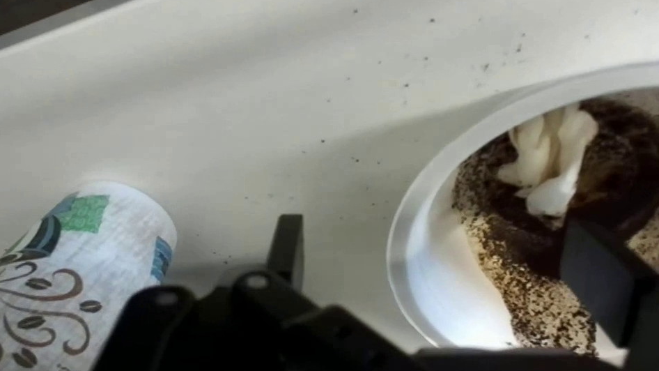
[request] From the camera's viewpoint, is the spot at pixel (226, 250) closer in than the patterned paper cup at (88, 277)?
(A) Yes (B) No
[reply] (B) No
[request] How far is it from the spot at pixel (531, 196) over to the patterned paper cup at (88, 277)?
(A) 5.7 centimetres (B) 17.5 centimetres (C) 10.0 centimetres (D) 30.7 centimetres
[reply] (B) 17.5 centimetres
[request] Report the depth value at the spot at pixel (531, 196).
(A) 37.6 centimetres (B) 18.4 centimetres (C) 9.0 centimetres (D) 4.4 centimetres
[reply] (B) 18.4 centimetres
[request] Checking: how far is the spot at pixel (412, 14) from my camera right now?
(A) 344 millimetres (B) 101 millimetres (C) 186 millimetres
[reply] (C) 186 millimetres
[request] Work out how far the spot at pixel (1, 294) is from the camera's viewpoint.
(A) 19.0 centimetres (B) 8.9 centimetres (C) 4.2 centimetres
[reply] (A) 19.0 centimetres
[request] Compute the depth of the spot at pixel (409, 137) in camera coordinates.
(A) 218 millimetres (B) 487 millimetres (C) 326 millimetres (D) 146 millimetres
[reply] (A) 218 millimetres
